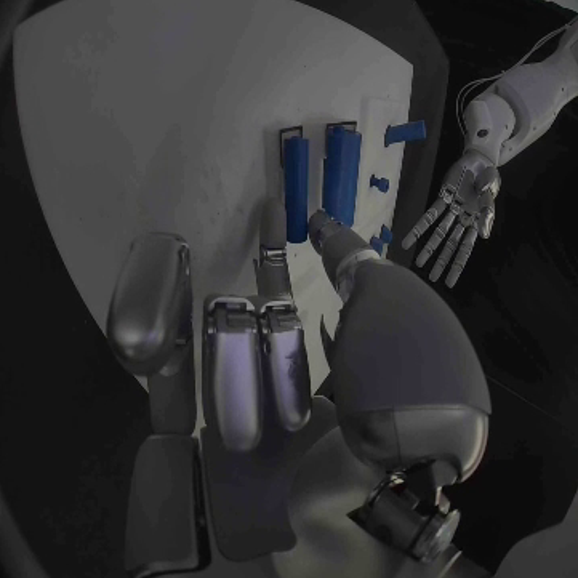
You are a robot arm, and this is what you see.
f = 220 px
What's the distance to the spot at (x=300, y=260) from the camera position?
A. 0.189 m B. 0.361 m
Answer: A. 0.189 m
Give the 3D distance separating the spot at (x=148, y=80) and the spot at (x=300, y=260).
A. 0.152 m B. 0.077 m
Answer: A. 0.152 m
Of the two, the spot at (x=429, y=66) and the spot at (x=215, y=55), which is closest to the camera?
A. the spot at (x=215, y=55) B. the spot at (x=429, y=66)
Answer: A. the spot at (x=215, y=55)
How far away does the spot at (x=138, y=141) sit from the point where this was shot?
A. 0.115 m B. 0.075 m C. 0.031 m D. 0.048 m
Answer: B. 0.075 m
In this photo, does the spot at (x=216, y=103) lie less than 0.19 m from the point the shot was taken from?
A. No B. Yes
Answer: B. Yes
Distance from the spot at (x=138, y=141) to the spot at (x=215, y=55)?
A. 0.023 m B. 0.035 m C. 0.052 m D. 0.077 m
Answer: C. 0.052 m
